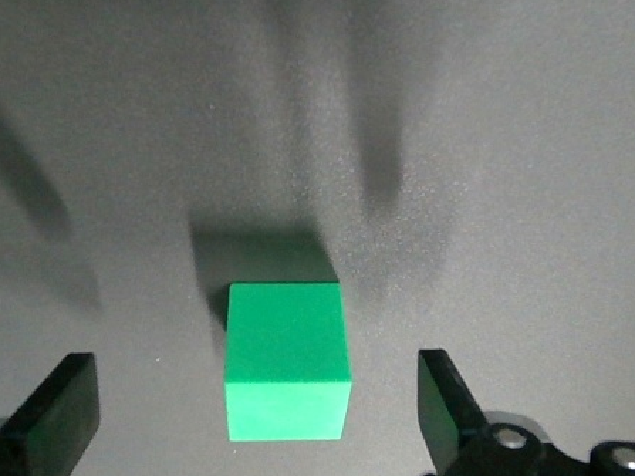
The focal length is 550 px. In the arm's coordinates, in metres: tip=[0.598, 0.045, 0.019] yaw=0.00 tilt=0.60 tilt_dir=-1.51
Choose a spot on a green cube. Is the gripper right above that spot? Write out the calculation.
Green cube: at (286, 360)
Going straight down, the gripper lands at: (259, 387)
Gap right in the picture ≈ 0.008 m
Gap up in the picture ≈ 0.017 m
Picture right, in the arm's axes = (cos(yaw), sin(yaw)) = (cos(0.00), sin(0.00)) = (1.000, 0.000)
Picture up, in the arm's axes = (-sin(yaw), cos(yaw)) = (0.000, 1.000)
Move = gap right * picture right + gap up * picture up = 0.008 * (1.000, 0.000) + 0.017 * (0.000, 1.000) = (0.008, 0.017) m
Goal = tip + move = (0.598, 0.045) + (0.008, 0.017) = (0.606, 0.062) m
Length of the move = sqrt(0.008^2 + 0.017^2) = 0.019 m
Lined up (within 0.02 m)? 0.019 < 0.02, so yes
